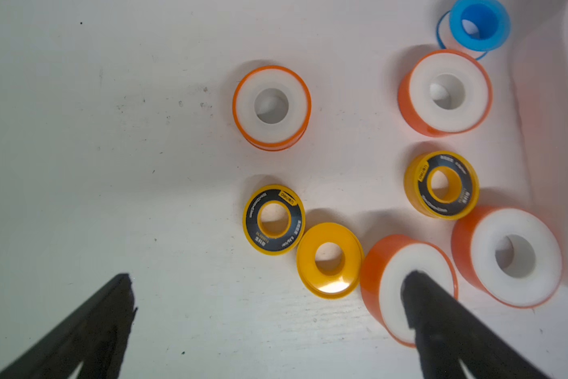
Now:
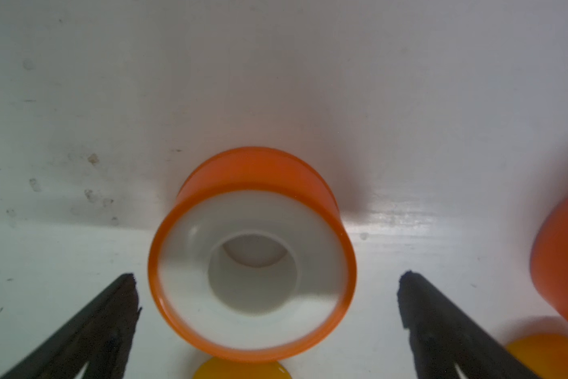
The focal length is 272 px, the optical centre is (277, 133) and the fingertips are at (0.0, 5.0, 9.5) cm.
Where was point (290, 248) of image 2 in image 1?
[286, 94]
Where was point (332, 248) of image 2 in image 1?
[301, 89]
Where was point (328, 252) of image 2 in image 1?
[300, 93]
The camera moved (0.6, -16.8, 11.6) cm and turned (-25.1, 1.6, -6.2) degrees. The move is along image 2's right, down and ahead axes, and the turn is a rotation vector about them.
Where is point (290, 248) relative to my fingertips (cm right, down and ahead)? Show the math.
In image 1: (286, 94)
Lens distortion: small
Without the rotation = (286, 94) rotated by (25.1, -1.6, 6.2) degrees = (291, -44)
Shift in y = -44 − 248 = -292 px
Pixels from centre = -44 − 133 = -177 px
Depth = (focal length × move down − pixels from centre × move ahead) ÷ shift = (272 × (-16.8) − (-177) × 11.6) ÷ (-292) = (-4569.6 − (-2053.2)) ÷ (-292) = -2516.4 ÷ (-292) = 8.6 cm
Right of the camera ≈ 0.4 cm
Down from the camera ≈ 3.4 cm
From the fingertips = (right, down, depth) − fingertips = (0.4, 3.4, 8.6) − (0.0, 5.0, 9.5) = (0.4, -1.6, -0.9) cm
If I closed now, would that point be between the fingertips? no
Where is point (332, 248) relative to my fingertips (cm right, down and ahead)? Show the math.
In image 1: (301, 89)
Lens distortion: small
Without the rotation = (301, 89) rotated by (25.1, -1.6, 6.2) degrees = (310, -49)
Shift in y = -49 − 248 = -297 px
Pixels from centre = -49 − 133 = -182 px
Depth = (focal length × move down − pixels from centre × move ahead) ÷ shift = (272 × (-16.8) − (-182) × 11.6) ÷ (-297) = (-4569.6 − (-2111.2)) ÷ (-297) = -2458.4 ÷ (-297) = 8.3 cm
Right of the camera ≈ 1.7 cm
Down from the camera ≈ 3.3 cm
From the fingertips = (right, down, depth) − fingertips = (1.7, 3.3, 8.3) − (0.0, 5.0, 9.5) = (1.7, -1.7, -1.2) cm
If I closed now, would that point be between the fingertips? no
